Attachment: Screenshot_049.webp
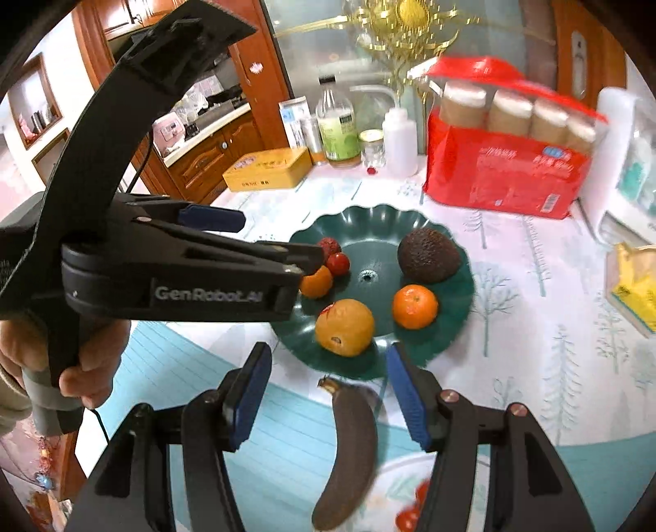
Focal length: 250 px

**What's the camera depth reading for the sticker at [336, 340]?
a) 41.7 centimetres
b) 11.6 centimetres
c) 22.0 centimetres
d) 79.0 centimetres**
c

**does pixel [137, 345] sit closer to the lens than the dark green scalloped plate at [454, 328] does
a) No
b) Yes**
a

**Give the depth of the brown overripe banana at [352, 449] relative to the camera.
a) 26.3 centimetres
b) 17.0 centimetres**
b

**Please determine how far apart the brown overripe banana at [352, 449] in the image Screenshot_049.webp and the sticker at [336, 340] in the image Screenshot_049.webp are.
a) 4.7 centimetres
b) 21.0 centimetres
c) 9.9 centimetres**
c

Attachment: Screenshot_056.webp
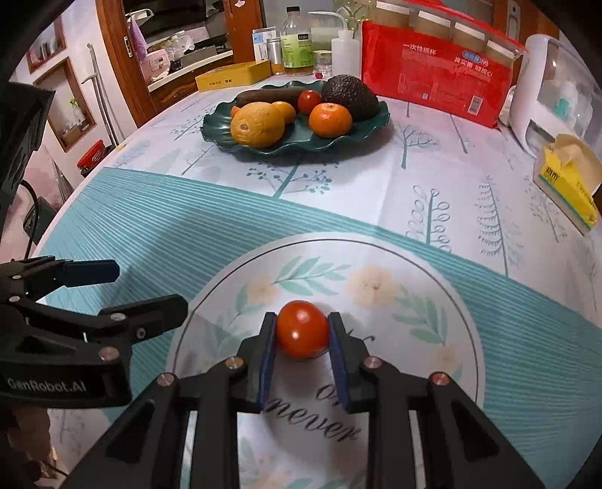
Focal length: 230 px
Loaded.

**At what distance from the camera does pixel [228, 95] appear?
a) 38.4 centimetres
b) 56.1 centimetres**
a

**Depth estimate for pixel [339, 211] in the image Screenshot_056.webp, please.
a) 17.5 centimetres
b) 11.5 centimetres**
a

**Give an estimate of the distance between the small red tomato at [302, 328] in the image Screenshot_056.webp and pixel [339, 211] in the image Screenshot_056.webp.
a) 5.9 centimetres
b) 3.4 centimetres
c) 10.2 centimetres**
c

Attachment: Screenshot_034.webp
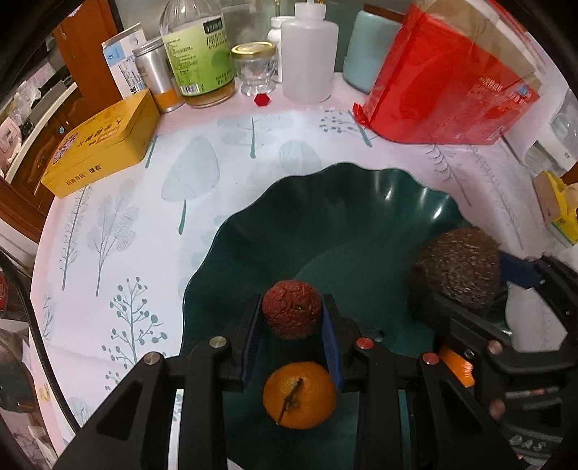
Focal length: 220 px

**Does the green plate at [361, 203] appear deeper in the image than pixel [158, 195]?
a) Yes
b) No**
b

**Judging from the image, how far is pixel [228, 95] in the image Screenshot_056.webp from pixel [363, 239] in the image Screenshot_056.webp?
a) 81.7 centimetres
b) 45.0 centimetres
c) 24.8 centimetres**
b

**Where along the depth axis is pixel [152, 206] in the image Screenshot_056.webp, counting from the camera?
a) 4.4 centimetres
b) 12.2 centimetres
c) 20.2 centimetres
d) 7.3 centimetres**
c

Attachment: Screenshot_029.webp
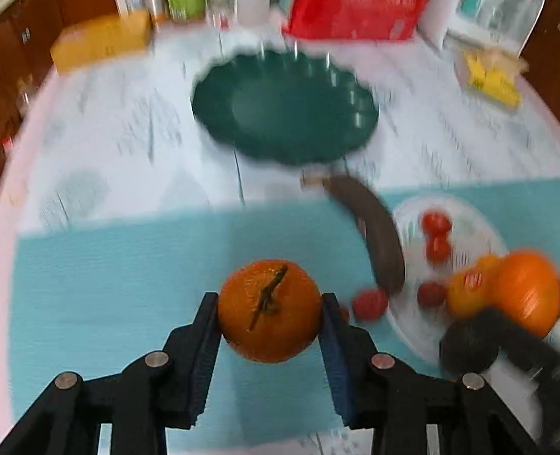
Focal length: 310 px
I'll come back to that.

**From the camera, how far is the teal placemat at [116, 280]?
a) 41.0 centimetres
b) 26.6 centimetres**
b

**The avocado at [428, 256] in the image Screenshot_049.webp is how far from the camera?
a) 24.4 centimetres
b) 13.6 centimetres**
a

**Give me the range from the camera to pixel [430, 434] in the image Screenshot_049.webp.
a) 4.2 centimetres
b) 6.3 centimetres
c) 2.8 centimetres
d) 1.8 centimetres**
b

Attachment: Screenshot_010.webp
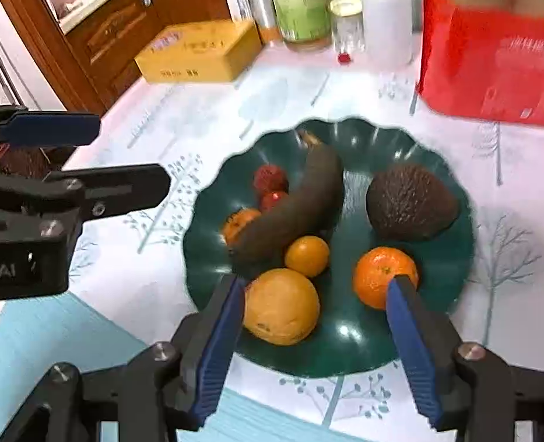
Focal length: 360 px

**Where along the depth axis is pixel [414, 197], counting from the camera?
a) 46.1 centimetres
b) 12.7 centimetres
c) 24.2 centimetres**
c

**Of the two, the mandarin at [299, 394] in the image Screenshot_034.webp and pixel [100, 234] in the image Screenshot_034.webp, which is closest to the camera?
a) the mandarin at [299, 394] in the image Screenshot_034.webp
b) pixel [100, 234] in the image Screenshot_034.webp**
a

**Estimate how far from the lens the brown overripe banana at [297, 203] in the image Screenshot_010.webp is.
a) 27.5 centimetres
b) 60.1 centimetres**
a

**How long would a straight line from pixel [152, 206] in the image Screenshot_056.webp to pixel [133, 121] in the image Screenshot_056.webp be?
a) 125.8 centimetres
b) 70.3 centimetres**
a

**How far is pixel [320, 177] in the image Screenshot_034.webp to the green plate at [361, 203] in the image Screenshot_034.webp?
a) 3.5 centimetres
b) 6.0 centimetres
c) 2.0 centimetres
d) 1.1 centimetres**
a

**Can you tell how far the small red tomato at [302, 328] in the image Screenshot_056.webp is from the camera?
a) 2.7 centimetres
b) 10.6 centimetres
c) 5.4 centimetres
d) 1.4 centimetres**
b

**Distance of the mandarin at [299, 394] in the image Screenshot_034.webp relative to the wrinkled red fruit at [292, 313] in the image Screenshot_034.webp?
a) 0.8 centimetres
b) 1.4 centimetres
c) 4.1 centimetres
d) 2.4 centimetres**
c

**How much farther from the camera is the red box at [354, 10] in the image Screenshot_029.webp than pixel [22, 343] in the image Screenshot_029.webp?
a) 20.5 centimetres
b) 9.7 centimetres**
a

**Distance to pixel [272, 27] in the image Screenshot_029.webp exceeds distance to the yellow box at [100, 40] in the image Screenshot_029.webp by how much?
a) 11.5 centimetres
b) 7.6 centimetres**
a

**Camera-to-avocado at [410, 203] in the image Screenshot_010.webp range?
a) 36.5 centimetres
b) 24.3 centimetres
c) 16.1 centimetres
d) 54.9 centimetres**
b

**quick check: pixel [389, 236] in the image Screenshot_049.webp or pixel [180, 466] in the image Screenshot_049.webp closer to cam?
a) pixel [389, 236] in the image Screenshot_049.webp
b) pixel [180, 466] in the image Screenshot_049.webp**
b

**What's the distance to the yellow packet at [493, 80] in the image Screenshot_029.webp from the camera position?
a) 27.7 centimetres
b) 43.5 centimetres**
b

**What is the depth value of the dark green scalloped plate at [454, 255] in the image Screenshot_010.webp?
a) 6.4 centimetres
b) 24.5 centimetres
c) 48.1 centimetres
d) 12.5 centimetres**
b

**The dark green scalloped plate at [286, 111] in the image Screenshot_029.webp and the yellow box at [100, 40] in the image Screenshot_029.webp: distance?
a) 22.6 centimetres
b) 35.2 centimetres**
b

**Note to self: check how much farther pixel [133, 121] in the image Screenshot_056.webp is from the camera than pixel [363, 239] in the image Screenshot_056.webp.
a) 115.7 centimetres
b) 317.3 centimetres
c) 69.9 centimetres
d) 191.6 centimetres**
c

